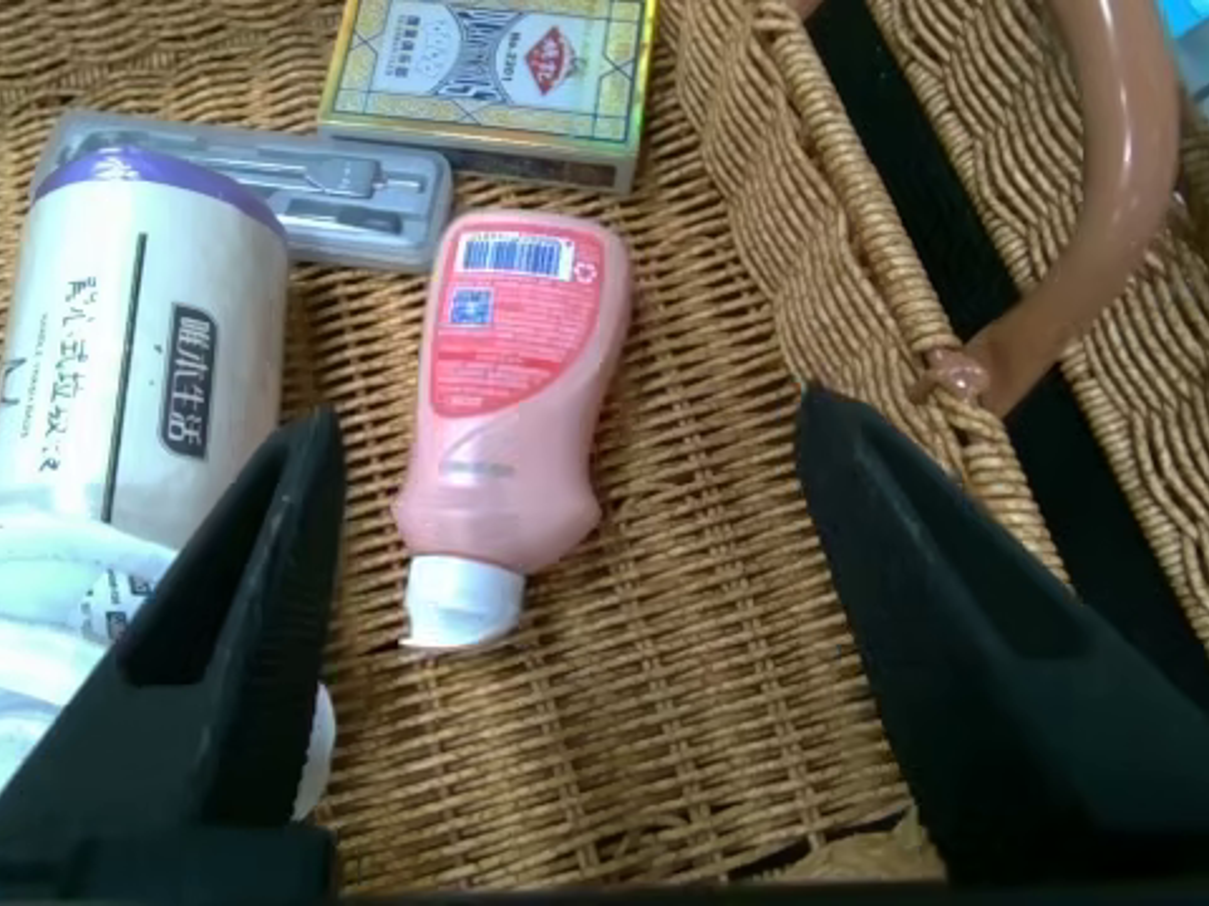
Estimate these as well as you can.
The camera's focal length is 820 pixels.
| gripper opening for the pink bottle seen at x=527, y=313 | 4.4 cm |
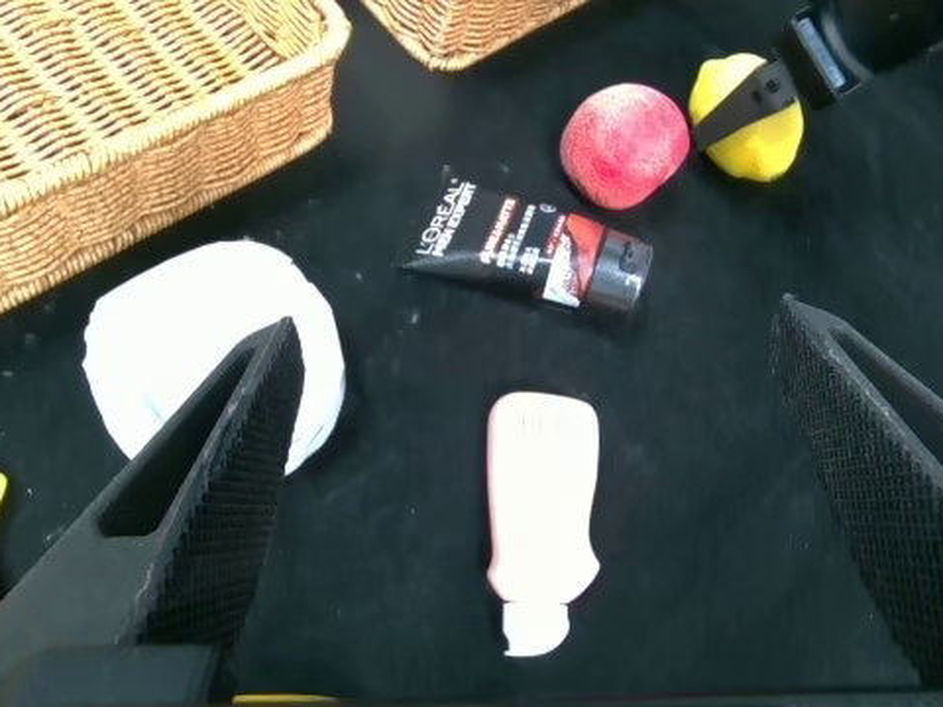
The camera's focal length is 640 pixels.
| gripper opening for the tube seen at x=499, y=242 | 5.1 cm |
